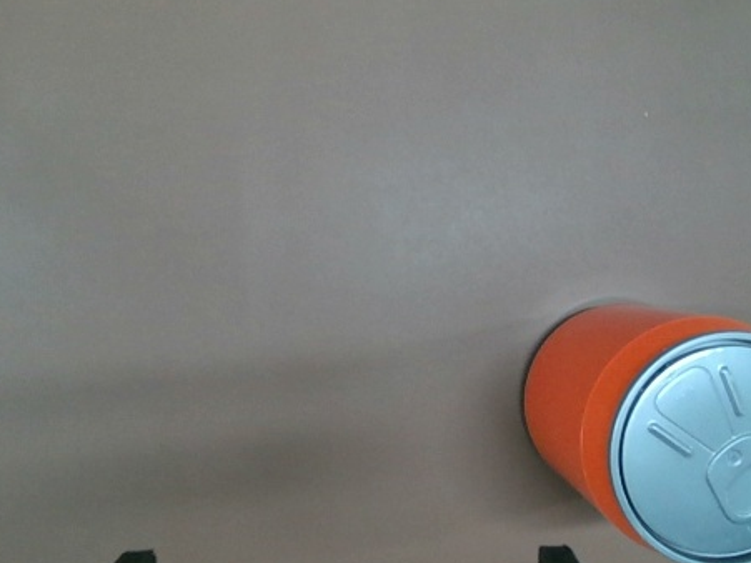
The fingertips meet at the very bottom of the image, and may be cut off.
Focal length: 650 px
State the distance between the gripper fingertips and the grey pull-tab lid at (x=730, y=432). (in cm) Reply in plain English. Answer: About 35.3 cm from the grey pull-tab lid at (x=730, y=432).
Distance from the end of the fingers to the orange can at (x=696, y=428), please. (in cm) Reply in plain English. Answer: About 33.8 cm.
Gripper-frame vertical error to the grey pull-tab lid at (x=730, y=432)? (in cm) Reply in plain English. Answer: For the arm to point straight at the grey pull-tab lid at (x=730, y=432), its up/down shift in gripper coordinates is 4.4 cm down.
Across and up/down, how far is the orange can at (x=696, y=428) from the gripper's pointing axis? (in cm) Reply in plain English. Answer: To center the orange can at (x=696, y=428) on the tool axis, the gripper moves 21.5 cm right and 4.1 cm down.
